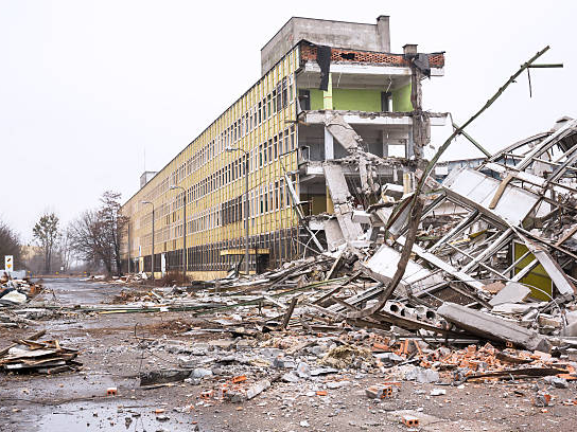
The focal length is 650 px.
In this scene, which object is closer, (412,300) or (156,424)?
(156,424)

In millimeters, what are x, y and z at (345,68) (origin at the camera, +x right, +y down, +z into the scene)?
(3767, -9831, 43340)

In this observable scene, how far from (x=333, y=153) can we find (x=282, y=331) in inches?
1168

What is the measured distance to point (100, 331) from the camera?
655 inches

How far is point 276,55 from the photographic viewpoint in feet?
183

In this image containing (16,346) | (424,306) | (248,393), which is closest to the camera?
(248,393)

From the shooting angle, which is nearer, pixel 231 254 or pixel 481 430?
pixel 481 430

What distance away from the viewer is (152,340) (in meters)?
14.0

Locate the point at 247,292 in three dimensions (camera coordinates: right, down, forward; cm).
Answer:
(-174, 327, 2767)

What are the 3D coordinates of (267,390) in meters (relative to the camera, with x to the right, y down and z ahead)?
(-0.26, 2.18, 8.11)

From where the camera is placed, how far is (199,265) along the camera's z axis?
237 ft

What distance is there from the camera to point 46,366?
9.94m

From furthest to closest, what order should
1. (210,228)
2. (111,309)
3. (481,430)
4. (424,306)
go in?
(210,228), (111,309), (424,306), (481,430)

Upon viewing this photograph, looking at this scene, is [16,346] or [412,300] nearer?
[16,346]

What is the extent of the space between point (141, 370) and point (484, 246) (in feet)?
29.2

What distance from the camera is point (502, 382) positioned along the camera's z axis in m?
8.17

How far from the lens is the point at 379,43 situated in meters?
52.2

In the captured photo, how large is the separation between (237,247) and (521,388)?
50974 mm

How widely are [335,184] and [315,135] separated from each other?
7.30m

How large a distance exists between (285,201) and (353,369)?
36964 millimetres

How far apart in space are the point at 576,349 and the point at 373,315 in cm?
320

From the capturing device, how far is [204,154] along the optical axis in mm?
73688

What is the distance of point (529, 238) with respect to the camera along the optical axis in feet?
45.5
